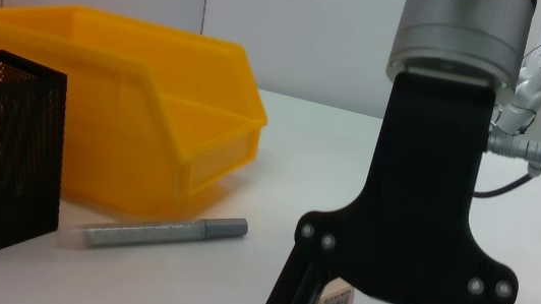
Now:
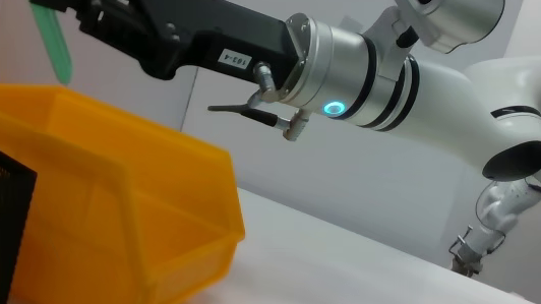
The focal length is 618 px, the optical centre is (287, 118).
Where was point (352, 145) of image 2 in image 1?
[367, 35]
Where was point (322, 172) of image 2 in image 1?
[341, 64]
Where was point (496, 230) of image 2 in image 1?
[526, 109]
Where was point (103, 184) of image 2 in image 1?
[128, 81]
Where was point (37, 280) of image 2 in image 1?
[85, 174]
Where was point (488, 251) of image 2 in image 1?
[520, 130]
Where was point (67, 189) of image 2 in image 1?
[97, 90]
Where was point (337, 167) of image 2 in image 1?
[354, 58]
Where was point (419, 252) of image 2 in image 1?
hidden
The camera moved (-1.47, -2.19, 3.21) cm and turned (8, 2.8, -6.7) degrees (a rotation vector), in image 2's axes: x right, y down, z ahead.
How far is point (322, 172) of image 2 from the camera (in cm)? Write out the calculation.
Match in image 1: (341, 64)
Lens distortion: small
With the camera's turn undone = (341, 64) rotated by (-8, -2.8, 6.7) degrees = (311, 155)
Parallax in y = 155 - 172 = -17 px
Pixels from centre = 155 - 118 = 37 px
Depth = (focal length * move down - pixels from centre * move ahead) / parallax = (618 * (-2.19) - 37 * 3.21) / (-17) = (-1353.42 - 118.77) / (-17) = -1472.19 / (-17) = 86.6 cm
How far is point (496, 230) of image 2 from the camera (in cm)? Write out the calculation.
Match in image 1: (526, 109)
Lens distortion: small
With the camera's turn undone = (526, 109) rotated by (-8, -2.8, 6.7) degrees = (489, 221)
Parallax in y = 221 - 230 = -9 px, too small to triangulate
Depth: about 191.5 cm
